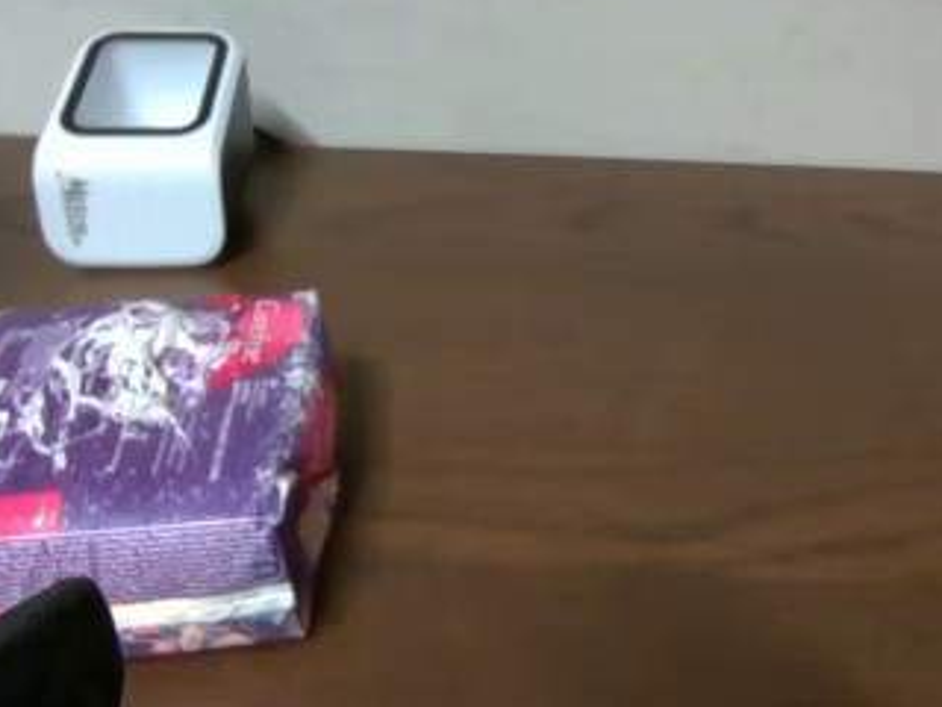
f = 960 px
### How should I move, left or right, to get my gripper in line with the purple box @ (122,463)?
left

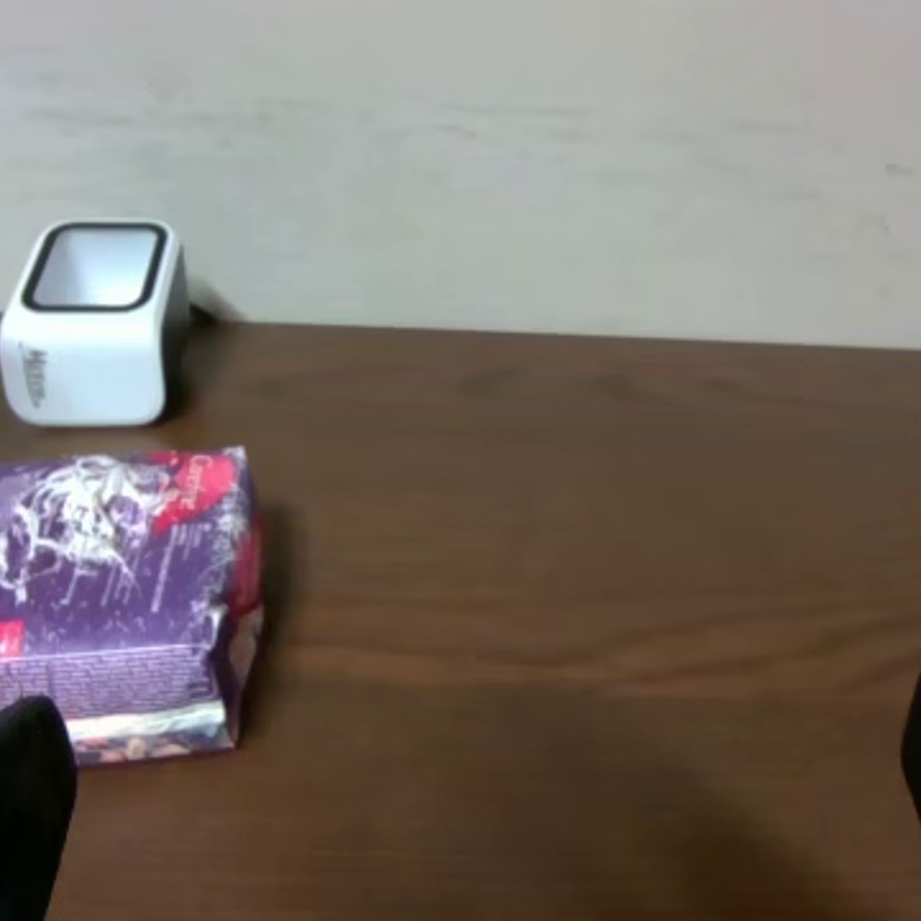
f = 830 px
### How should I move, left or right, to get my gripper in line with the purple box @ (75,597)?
left

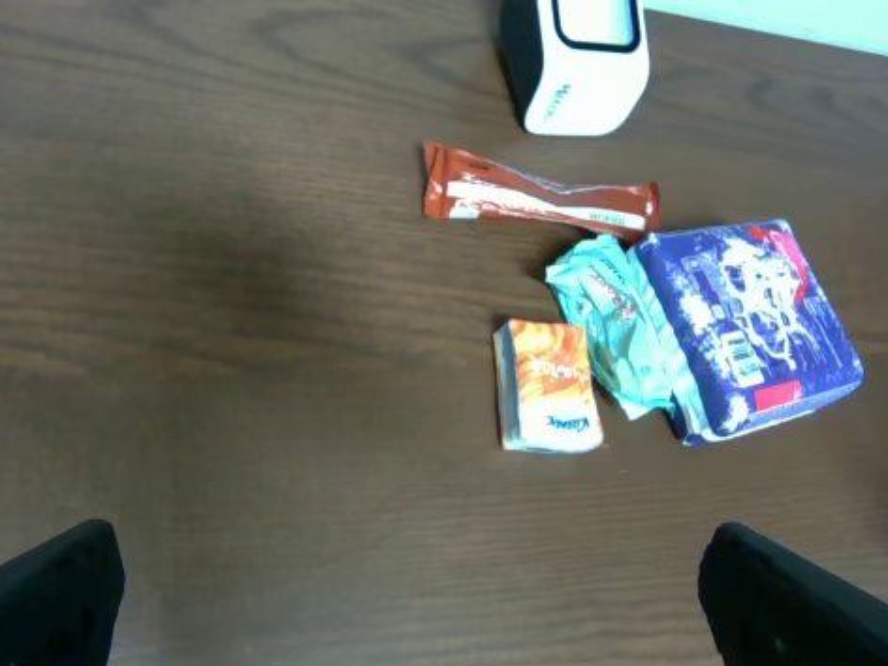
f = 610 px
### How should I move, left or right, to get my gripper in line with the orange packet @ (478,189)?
right

